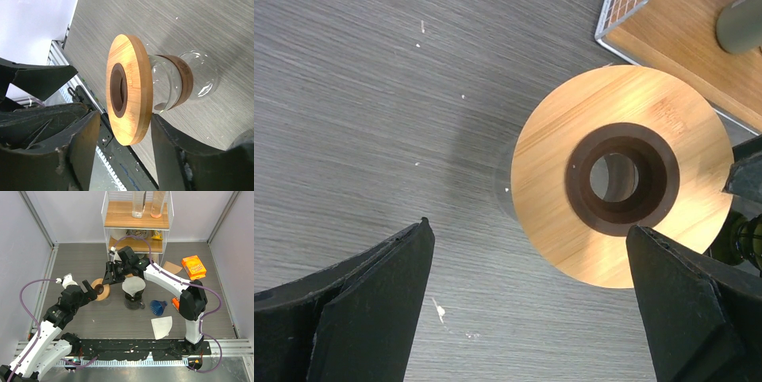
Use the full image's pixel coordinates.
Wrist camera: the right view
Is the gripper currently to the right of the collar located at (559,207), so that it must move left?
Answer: no
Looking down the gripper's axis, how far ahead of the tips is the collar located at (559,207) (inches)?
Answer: 1.1
